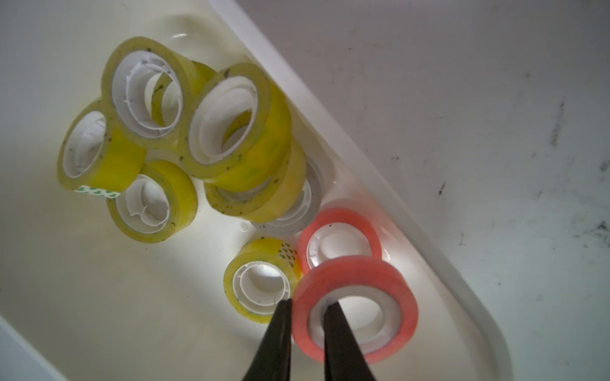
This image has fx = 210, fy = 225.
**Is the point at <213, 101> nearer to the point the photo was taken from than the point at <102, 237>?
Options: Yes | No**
Yes

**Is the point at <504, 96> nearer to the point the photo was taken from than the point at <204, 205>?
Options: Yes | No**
Yes

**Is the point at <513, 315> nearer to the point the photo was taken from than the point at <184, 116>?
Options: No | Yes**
No

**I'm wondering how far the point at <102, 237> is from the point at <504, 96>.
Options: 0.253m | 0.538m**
0.253m

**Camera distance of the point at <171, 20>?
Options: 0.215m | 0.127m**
0.127m

